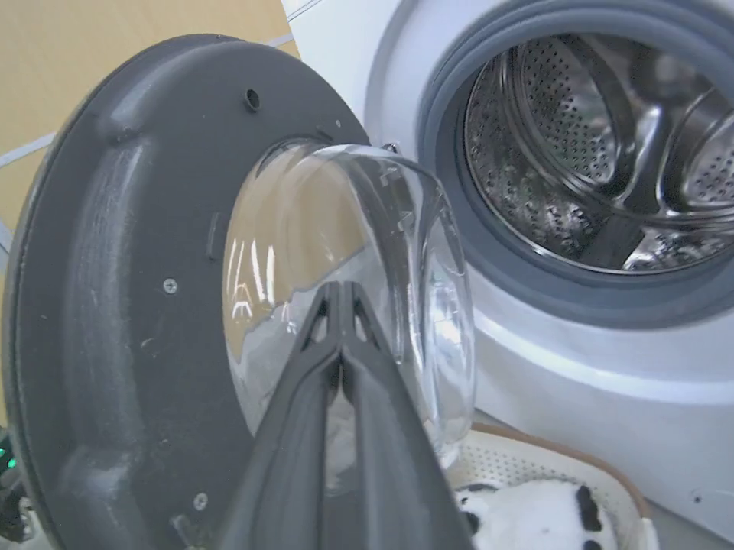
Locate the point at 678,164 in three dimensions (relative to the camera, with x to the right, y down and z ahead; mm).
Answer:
(489, -174, 611)

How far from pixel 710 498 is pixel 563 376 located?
209 millimetres

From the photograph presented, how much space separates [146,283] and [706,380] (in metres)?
0.49

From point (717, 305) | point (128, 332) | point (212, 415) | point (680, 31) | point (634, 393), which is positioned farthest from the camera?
point (634, 393)

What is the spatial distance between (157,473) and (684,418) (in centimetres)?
49.7

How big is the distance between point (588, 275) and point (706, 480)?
26.8 centimetres

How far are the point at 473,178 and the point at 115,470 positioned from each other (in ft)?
1.65

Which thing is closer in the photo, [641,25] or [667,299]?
[641,25]

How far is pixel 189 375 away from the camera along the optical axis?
18.4 cm

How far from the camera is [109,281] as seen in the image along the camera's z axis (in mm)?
158

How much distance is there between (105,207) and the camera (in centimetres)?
16.2

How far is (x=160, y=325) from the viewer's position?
17.5 cm

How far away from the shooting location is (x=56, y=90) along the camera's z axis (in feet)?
2.42

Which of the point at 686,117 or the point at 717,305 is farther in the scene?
the point at 686,117

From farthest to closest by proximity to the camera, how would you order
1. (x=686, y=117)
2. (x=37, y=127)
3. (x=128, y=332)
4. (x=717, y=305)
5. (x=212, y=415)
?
(x=37, y=127) → (x=686, y=117) → (x=717, y=305) → (x=212, y=415) → (x=128, y=332)

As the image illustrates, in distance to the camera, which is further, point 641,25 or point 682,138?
point 682,138

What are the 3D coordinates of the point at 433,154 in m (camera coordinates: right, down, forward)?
(0.079, -0.144, 0.455)

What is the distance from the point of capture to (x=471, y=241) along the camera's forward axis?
0.51 m

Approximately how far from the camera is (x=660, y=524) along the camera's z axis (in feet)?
1.68

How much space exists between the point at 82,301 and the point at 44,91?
90.6 cm

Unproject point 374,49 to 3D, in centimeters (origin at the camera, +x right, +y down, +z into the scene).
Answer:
(0.8, -24.4, 40.1)

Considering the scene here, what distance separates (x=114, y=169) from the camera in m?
0.17

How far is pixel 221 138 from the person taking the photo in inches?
8.44
